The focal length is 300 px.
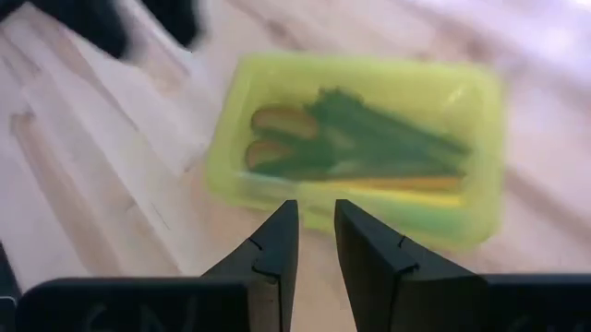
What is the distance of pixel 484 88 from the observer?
264mm

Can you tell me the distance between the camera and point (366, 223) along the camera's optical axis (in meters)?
0.08

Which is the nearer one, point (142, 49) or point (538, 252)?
point (538, 252)

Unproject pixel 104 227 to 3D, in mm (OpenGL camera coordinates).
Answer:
(-191, -61, -300)

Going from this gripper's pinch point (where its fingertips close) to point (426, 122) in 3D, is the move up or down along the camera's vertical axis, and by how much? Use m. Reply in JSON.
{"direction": "up", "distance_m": 0.058}

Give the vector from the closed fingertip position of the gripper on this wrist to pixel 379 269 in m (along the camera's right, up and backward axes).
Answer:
(0.008, -0.004, 0.043)

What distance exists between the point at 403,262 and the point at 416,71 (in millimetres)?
262

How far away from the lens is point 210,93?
12.86 inches

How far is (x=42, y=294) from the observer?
3.5 centimetres

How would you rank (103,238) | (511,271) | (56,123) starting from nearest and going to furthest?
1. (511,271)
2. (103,238)
3. (56,123)

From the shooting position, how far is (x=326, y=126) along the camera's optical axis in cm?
28.3

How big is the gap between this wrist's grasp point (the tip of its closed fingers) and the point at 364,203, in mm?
153

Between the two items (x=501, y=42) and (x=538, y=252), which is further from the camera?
(x=501, y=42)

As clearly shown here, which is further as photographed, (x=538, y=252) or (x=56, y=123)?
(x=56, y=123)

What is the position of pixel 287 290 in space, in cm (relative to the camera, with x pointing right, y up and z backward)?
(-0.2, -2.9, -7.1)

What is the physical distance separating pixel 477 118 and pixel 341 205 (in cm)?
21.8

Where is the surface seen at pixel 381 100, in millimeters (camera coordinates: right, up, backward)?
(81, 61, -279)

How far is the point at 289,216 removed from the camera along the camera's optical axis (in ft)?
0.29

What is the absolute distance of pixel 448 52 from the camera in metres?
0.28

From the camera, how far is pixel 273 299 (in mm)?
51

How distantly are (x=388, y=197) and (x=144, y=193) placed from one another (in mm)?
236

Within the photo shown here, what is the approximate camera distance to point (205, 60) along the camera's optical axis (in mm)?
343

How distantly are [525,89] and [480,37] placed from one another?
0.07 m

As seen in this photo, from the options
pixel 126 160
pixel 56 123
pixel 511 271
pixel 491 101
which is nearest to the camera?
pixel 511 271

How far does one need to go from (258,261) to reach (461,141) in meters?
0.24

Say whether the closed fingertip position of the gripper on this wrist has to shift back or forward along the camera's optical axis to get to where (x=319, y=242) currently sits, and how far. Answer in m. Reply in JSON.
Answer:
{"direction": "forward", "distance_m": 0.143}

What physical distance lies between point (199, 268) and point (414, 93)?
0.820ft
